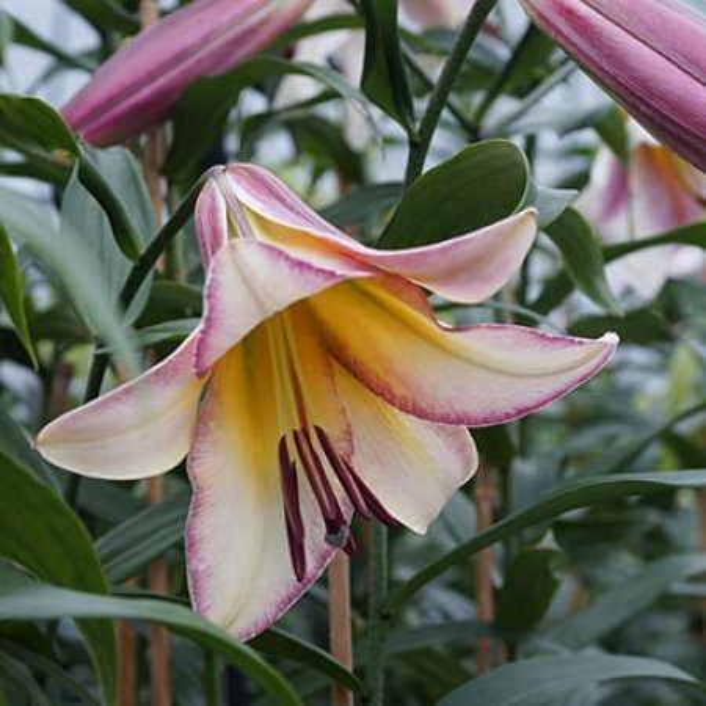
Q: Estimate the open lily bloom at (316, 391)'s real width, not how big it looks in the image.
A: 16.5cm
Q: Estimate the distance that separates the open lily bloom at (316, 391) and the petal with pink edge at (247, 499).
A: 5.3cm
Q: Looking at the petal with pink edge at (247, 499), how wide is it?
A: 5.1cm
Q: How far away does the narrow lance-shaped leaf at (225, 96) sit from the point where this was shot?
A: 93.6cm
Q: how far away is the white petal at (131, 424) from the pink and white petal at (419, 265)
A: 10.3cm
